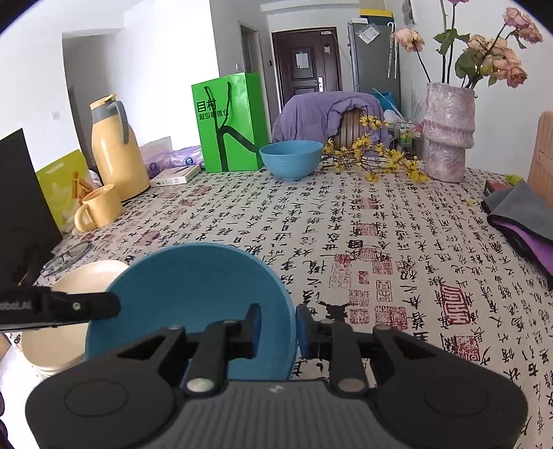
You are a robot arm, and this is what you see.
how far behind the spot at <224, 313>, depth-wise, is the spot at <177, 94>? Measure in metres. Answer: ~2.341 m
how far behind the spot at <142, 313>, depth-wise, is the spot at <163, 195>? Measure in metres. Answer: ~0.442 m
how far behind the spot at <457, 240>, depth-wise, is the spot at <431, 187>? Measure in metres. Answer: ~0.155 m
